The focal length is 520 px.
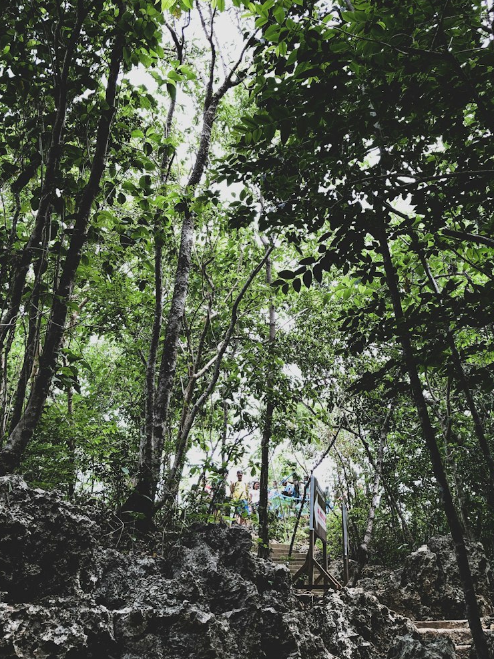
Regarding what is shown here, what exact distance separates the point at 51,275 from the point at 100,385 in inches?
407

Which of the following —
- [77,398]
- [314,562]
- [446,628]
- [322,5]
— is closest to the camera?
[322,5]

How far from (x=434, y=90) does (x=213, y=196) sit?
2222mm

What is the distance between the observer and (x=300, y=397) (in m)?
12.6

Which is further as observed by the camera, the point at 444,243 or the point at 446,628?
the point at 446,628

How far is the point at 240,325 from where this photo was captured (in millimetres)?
13344

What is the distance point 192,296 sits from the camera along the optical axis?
12.6 m

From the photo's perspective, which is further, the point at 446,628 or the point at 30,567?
the point at 446,628

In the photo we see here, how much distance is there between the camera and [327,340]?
14.7m

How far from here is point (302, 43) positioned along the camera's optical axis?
9.21 feet

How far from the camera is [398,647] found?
176 inches

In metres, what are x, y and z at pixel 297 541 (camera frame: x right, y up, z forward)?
(2.31, -9.52, 23.54)

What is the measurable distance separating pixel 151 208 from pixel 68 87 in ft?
6.59

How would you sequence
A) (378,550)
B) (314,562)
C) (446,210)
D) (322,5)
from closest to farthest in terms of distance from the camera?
(446,210) < (322,5) < (314,562) < (378,550)

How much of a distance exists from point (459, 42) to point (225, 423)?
9548 millimetres

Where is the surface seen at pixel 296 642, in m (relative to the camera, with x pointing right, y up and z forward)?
(0.67, -4.11, 6.94)

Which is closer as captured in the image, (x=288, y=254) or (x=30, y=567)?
(x=30, y=567)

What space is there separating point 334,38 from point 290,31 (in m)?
0.26

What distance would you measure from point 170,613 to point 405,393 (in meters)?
3.53

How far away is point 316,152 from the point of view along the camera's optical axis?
3217 millimetres

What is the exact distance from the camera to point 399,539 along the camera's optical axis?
17958mm

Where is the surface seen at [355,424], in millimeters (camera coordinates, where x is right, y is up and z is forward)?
(3419, -2968, 16103)

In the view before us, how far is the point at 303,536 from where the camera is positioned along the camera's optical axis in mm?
24187
